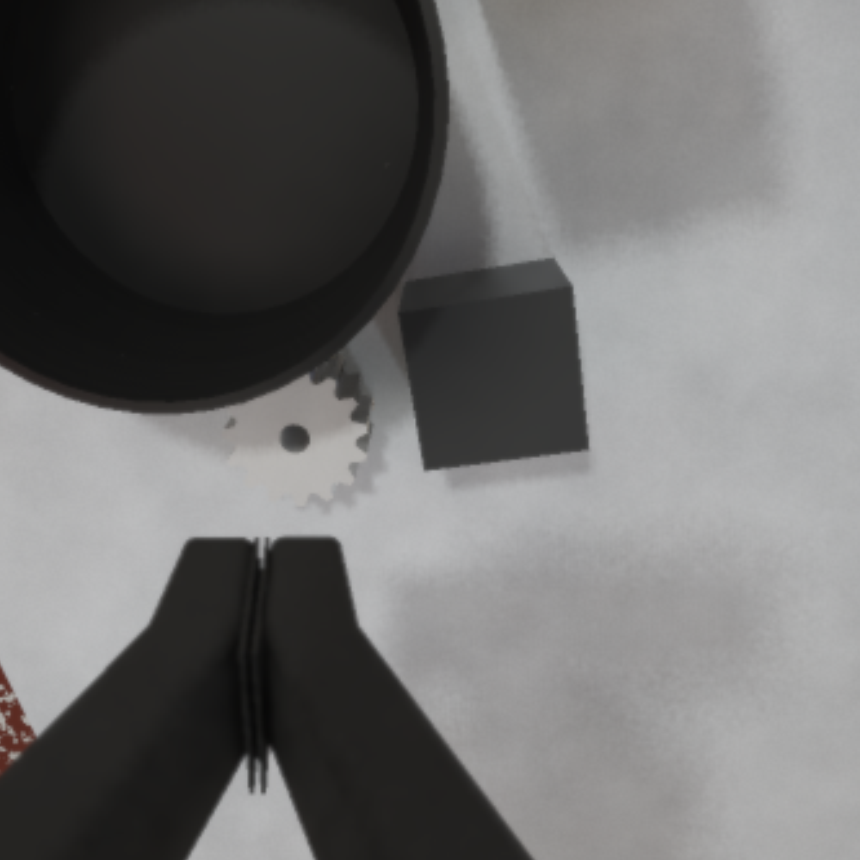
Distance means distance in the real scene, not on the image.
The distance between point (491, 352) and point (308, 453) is 5.3 centimeters.
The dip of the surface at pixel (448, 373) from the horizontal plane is 0°.
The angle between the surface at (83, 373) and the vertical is 2°.
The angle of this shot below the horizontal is 71°.
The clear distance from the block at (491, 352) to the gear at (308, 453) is 1.3 centimeters.
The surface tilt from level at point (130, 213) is 0°.
